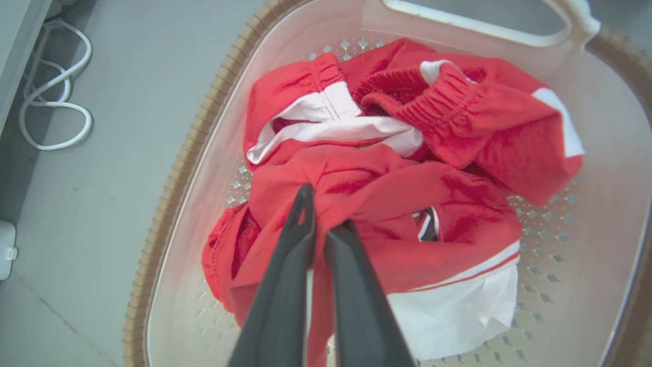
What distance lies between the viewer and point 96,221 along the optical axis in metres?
0.338

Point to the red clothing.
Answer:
(459, 204)

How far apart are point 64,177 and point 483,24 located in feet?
1.757

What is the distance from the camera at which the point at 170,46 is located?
0.338m

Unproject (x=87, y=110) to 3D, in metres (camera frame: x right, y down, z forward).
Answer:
(-0.355, -0.097, 0.353)

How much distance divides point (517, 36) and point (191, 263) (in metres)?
0.240

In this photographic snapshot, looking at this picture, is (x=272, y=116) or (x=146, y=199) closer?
(x=272, y=116)

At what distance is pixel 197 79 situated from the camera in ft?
1.070

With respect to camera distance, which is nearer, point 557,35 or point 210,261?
point 557,35

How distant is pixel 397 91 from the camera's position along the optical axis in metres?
0.151

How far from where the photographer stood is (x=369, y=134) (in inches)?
5.61

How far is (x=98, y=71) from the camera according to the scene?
1.175 feet

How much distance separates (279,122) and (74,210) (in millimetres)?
399

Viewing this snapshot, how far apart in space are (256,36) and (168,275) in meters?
0.154

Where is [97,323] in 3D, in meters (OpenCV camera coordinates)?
(-0.318, 0.205, 0.325)

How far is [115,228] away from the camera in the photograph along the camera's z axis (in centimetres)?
33.1

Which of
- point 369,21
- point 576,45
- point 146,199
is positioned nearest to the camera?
point 576,45

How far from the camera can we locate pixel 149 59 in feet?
1.125
